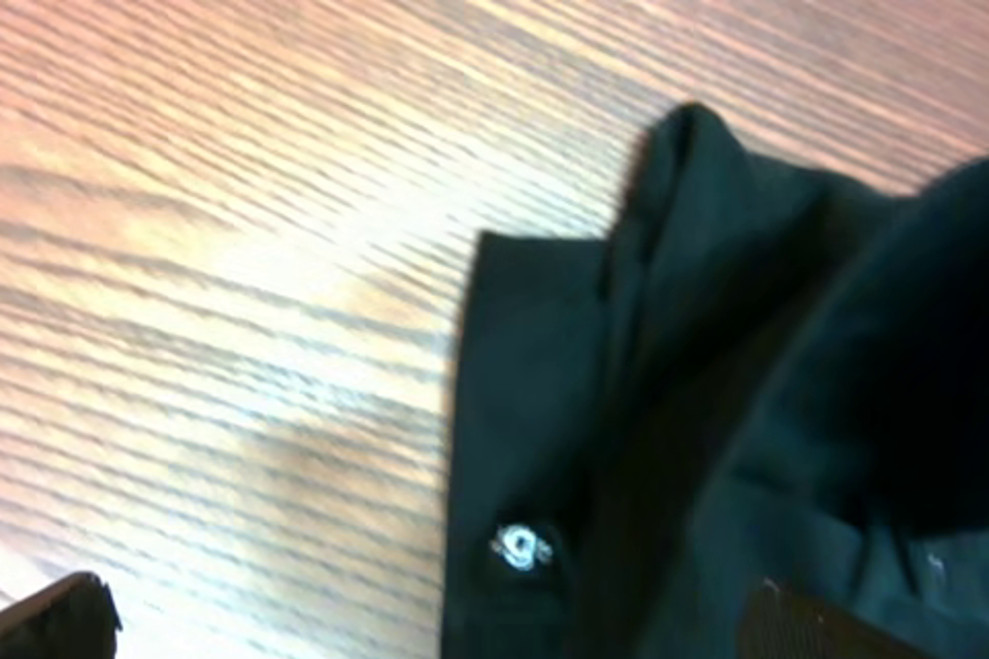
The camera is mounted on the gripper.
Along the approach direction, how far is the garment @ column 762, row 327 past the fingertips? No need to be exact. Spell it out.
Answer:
twelve centimetres
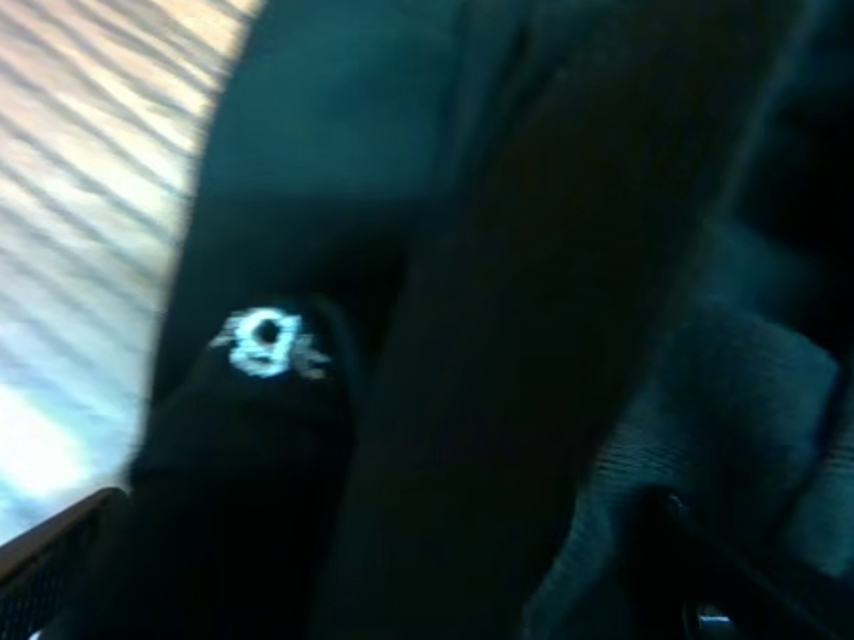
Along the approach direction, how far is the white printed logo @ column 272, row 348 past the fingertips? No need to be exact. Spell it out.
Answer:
two centimetres
